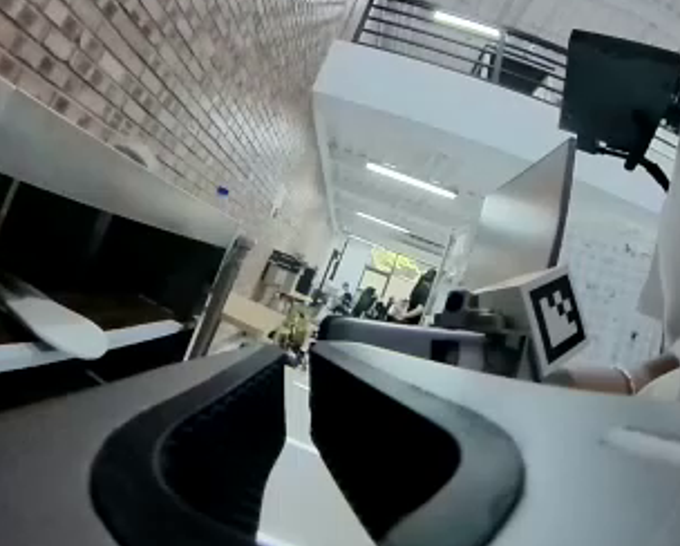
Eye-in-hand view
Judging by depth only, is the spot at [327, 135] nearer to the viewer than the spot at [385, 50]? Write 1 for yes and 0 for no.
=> 0
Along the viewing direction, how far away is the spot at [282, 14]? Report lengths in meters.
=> 1.51 m
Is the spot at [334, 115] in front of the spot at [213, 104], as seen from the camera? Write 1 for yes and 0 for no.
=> 0
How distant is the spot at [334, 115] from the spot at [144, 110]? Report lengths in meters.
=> 2.34 m
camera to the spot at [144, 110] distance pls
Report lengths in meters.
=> 0.92 m
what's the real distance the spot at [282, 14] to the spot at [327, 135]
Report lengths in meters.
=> 2.06 m
